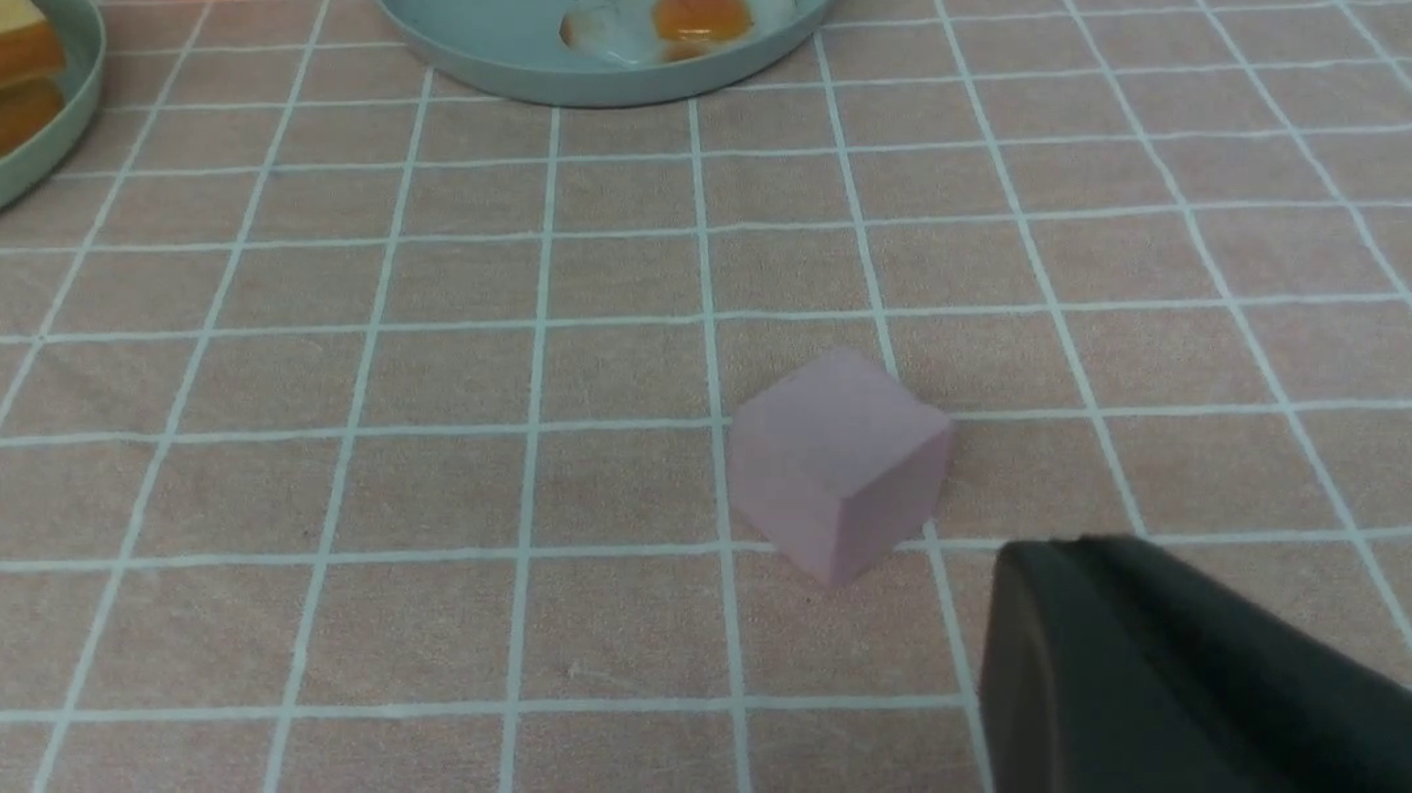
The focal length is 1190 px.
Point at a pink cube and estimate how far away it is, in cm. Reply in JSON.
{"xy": [839, 458], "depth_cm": 25.1}
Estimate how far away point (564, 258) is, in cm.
36.1
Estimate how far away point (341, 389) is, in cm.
32.5
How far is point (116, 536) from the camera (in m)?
0.29
